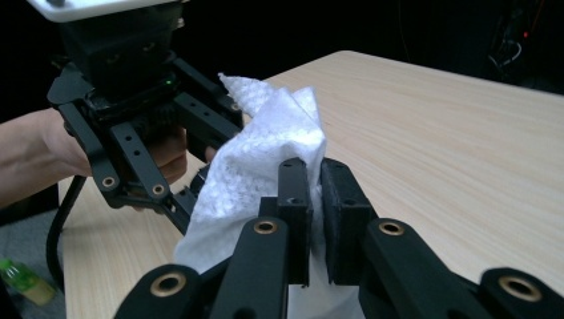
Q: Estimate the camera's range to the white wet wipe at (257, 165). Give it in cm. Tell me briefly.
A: Estimated at 10 cm.
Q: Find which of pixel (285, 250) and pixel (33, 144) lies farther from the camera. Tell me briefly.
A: Pixel (33, 144), I'd say.
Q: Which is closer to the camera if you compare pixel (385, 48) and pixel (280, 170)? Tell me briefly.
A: Should be pixel (280, 170).
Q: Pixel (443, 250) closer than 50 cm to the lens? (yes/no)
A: yes
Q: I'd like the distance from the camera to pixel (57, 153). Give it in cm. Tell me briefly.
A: That's 21 cm.
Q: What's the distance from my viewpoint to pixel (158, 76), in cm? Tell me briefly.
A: It's roughly 17 cm from the lens.
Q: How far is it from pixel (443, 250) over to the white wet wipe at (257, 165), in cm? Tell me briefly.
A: My estimate is 21 cm.
